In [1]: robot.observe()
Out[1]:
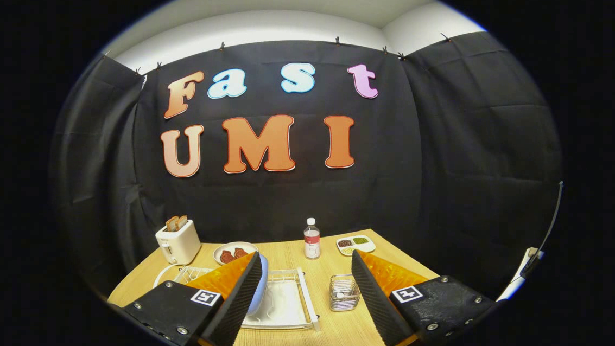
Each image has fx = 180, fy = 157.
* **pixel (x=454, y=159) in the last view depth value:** 66.6cm.
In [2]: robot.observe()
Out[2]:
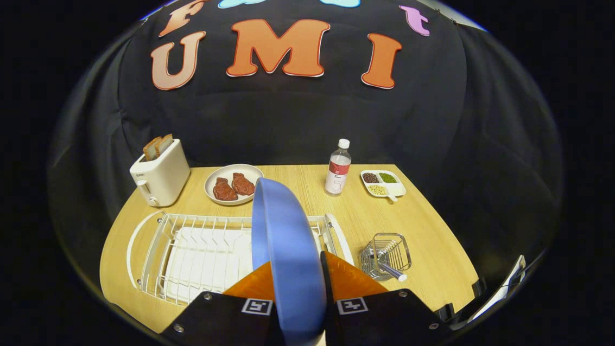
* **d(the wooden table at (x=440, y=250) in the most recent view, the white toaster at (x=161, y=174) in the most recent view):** 78.3cm.
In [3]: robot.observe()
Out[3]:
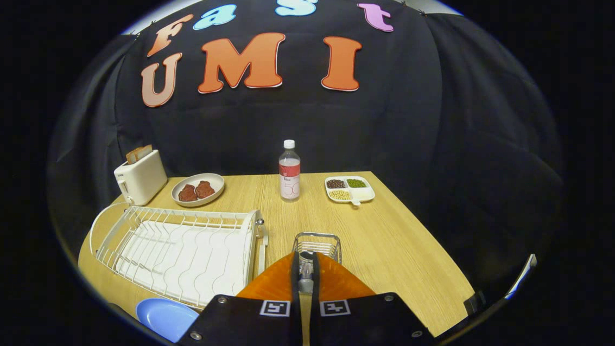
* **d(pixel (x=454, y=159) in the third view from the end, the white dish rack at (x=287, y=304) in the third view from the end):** 98.5cm.
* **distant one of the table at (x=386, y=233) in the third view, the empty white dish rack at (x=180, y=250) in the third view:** The table.
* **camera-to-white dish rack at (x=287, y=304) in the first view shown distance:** 33.8cm.
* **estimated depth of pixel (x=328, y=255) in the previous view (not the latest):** 12.3cm.
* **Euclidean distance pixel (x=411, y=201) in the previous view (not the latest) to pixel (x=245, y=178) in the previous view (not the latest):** 55.6cm.
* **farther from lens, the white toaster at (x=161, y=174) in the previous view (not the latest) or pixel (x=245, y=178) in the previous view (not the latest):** Pixel (x=245, y=178) in the previous view (not the latest).
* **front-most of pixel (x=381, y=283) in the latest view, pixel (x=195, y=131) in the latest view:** Pixel (x=381, y=283) in the latest view.
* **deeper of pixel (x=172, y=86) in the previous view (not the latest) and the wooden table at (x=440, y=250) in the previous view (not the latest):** Pixel (x=172, y=86) in the previous view (not the latest).
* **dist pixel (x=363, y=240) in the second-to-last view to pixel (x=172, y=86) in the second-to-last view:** 89.1cm.
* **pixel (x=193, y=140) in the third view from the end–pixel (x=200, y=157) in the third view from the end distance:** 11.6cm.
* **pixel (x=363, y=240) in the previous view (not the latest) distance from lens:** 37.8cm.
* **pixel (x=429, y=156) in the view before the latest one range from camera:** 75.2cm.
